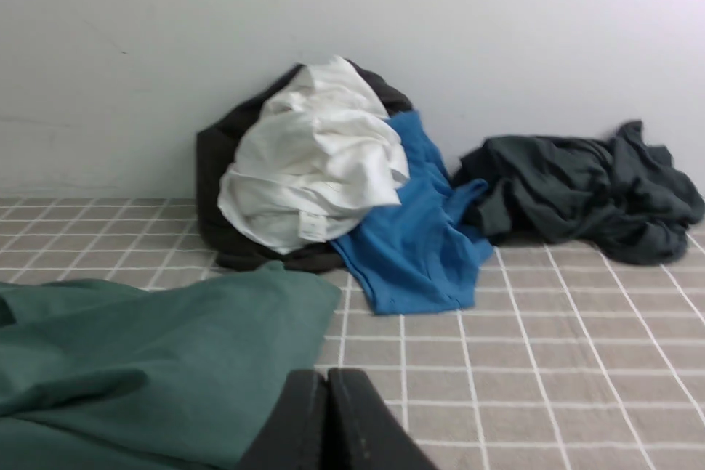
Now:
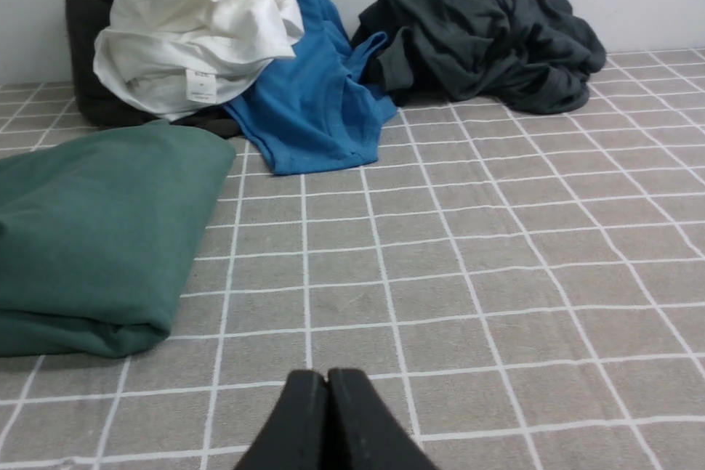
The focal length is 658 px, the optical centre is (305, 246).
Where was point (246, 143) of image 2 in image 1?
[349, 277]
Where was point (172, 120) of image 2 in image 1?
[284, 254]
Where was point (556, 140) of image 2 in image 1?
[653, 299]
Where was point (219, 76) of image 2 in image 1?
[328, 217]
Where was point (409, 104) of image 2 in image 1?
[505, 244]
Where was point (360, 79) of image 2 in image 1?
[459, 222]
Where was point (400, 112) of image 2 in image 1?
[497, 253]
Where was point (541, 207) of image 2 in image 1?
[638, 376]
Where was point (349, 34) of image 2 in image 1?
[450, 174]
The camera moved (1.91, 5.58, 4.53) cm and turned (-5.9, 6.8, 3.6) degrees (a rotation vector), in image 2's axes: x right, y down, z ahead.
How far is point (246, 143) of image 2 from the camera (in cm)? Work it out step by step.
In image 1: (349, 277)
Lens distortion: small
With the camera's turn undone = (349, 277) rotated by (5.9, -6.8, -3.6) degrees = (271, 209)
Disparity in y = 209 - 143 = 66 px
Pixels from centre = 209 - 246 = -37 px
Depth = (focal length * move down - pixels from centre * move ahead) / disparity = (658 * 5.58 - (-37) * 4.53) / 66 = (3671.64 - (-167.61)) / 66 = 3839.25 / 66 = 58.2 cm
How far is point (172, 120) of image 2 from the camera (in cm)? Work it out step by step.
In image 1: (284, 254)
Lens distortion: small
With the camera's turn undone = (284, 254) rotated by (5.9, -6.8, -3.6) degrees = (203, 190)
Disparity in y = 190 - 120 = 70 px
Pixels from centre = 190 - 246 = -56 px
Depth = (focal length * move down - pixels from centre * move ahead) / disparity = (658 * 5.58 - (-56) * 4.53) / 70 = (3671.64 - (-253.68)) / 70 = 3925.32 / 70 = 56.1 cm
